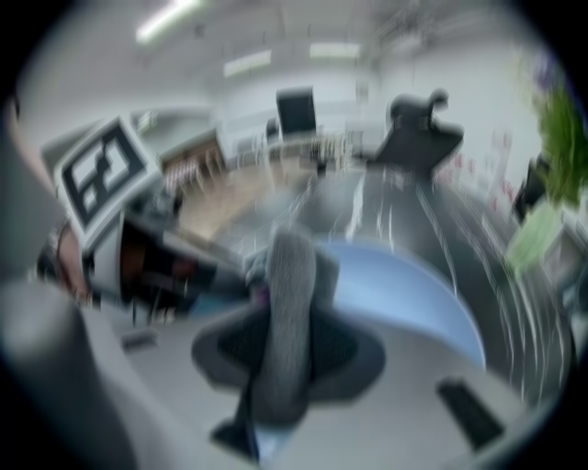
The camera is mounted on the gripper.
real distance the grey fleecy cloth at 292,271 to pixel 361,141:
149.2 cm
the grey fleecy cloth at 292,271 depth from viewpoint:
10.0 cm
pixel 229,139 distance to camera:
421.2 cm
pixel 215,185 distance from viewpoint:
304.3 cm
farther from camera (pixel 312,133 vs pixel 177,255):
Pixel 312,133
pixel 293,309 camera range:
9.0 cm
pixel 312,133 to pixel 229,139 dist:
444.0 cm
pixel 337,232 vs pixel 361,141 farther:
Pixel 361,141
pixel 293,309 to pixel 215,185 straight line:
373.3 cm
